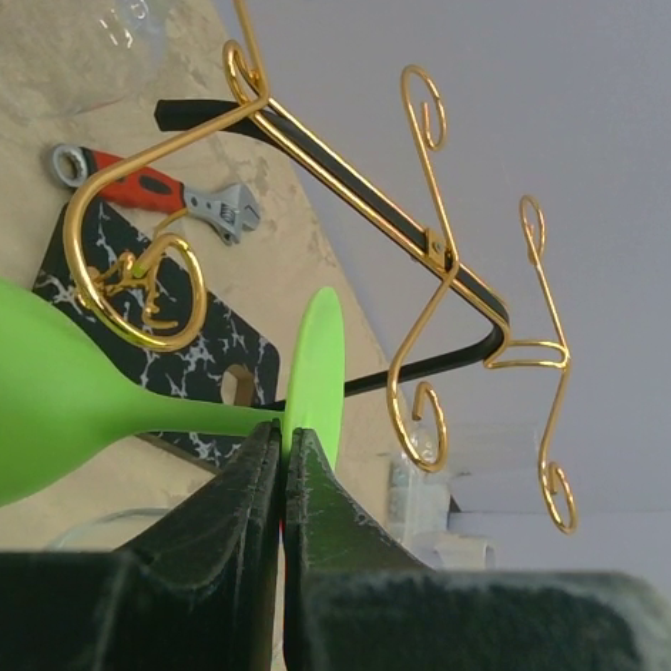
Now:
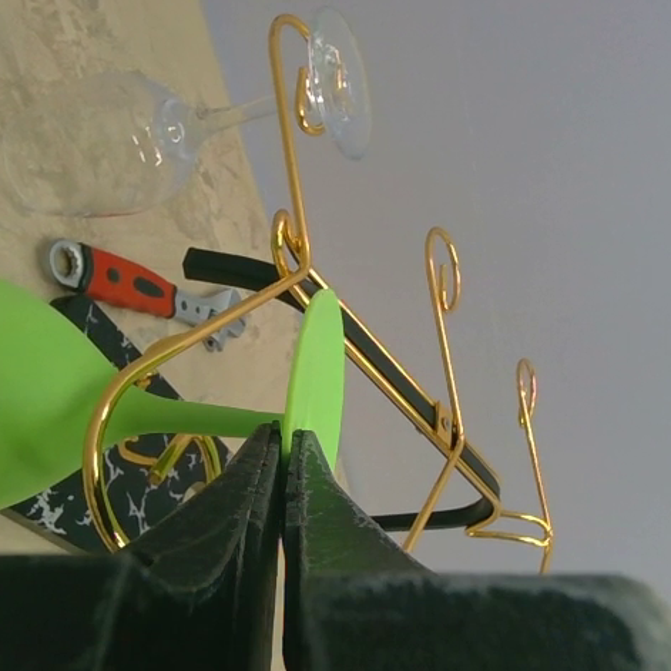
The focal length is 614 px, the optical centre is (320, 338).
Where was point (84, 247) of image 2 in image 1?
[85, 150]
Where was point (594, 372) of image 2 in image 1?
[617, 215]
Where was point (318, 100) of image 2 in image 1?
out of view
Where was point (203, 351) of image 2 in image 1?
[219, 244]
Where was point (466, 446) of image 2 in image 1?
[463, 270]
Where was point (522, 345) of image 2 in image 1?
[539, 199]
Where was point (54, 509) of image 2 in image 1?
hidden
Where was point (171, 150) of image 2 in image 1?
[139, 27]
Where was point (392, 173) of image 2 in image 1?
[382, 40]
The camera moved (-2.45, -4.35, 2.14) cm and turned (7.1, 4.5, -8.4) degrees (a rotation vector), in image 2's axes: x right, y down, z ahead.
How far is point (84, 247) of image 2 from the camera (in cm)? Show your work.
Match in image 1: (85, 150)
Lens distortion: small
With the camera's turn undone = (85, 150) rotated by (-7.1, -4.5, 8.4) degrees = (62, 190)
Shift in y = 190 − 247 = -57 px
Pixels from centre = 190 − 338 = -148 px
Depth = (focal length × move down − pixels from centre × move ahead) ÷ shift = (614 × (-4.35) − (-148) × 2.14) ÷ (-57) = (-2670.9 − (-316.72)) ÷ (-57) = -2354.18 ÷ (-57) = 41.3 cm
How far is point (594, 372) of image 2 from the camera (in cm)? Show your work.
Match in image 1: (617, 215)
Lens distortion: small
With the camera's turn undone = (617, 215) rotated by (-7.1, -4.5, 8.4) degrees = (565, 334)
Shift in y = 334 − 372 = -38 px
Pixels from centre = 334 − 338 = -4 px
Depth = (focal length × move down − pixels from centre × move ahead) ÷ shift = (614 × (-4.35) − (-4) × 2.14) ÷ (-38) = (-2670.9 − (-8.56)) ÷ (-38) = -2662.34 ÷ (-38) = 70.1 cm
